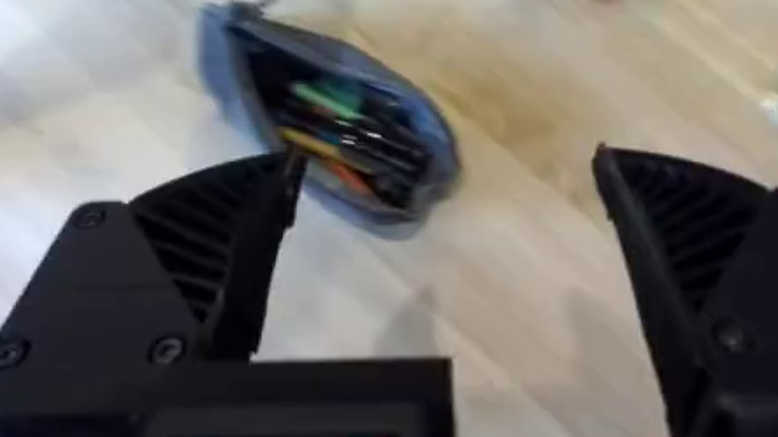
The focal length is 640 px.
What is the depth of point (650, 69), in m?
0.567
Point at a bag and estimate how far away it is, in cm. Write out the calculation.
Pixel: (422, 134)
Endpoints: (201, 14), (439, 199)
Size in the image = √((439 - 201)² + (199 - 14)²) = 301 px
Actual size ≈ 23.1 cm
Depth = focal length × actual size / size in the image = 640 × 23.1 / 301 = 49.1 cm
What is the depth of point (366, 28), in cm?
56.4
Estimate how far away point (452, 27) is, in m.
0.569
